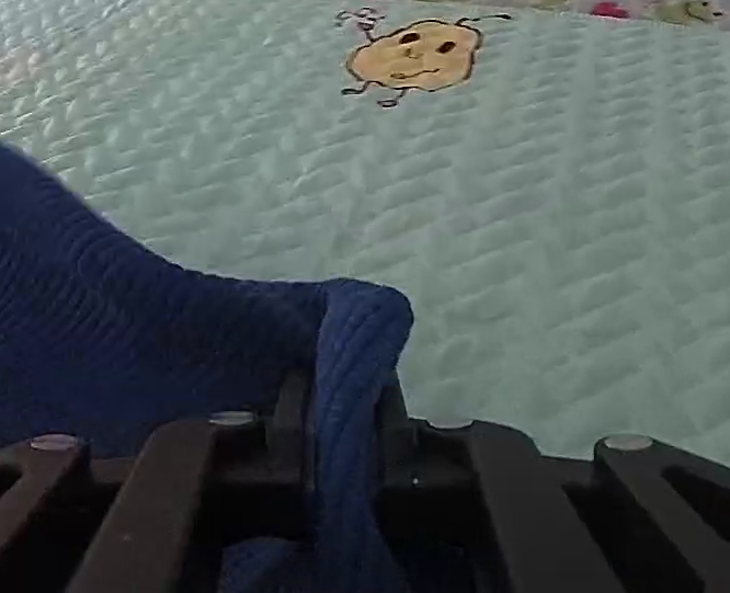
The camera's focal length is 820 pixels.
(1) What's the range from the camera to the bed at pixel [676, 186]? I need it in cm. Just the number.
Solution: 32.0
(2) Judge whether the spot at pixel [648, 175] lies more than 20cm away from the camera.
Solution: Yes
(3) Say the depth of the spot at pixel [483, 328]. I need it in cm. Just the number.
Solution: 26.1
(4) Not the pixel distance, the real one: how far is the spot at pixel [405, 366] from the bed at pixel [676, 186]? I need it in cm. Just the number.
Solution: 15.2
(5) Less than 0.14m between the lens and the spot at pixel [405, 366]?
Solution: No
